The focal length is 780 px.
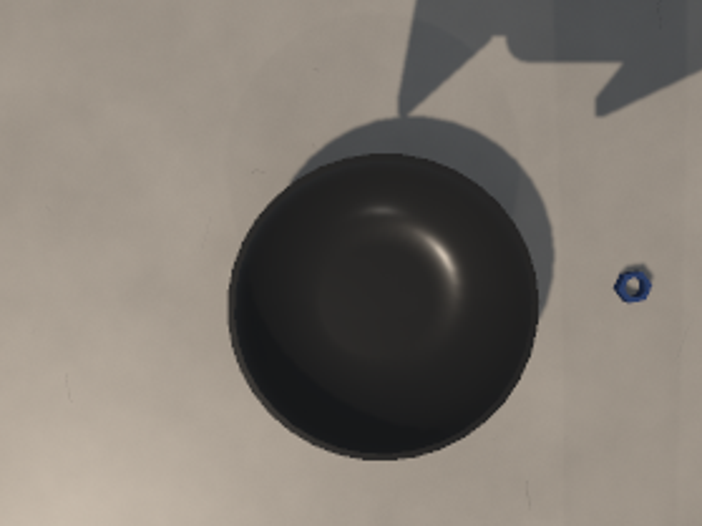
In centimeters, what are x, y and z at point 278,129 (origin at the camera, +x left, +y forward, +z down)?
(3.3, 35.3, -6.0)

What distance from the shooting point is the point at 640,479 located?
37.1 centimetres

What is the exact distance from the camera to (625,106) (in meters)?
0.360

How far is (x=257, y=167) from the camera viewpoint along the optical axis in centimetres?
35.3

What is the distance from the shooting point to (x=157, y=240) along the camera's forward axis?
1.158 ft

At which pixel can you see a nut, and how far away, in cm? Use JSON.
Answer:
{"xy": [642, 285], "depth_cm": 36.1}

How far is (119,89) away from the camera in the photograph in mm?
348

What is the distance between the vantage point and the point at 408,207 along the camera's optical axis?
13.70 inches

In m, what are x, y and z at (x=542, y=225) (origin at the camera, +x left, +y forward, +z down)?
(-0.084, 0.361, -0.016)

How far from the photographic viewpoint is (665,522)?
14.69 inches

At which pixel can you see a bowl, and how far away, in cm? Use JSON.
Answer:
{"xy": [383, 308], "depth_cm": 35.6}

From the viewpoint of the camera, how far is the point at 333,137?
354mm
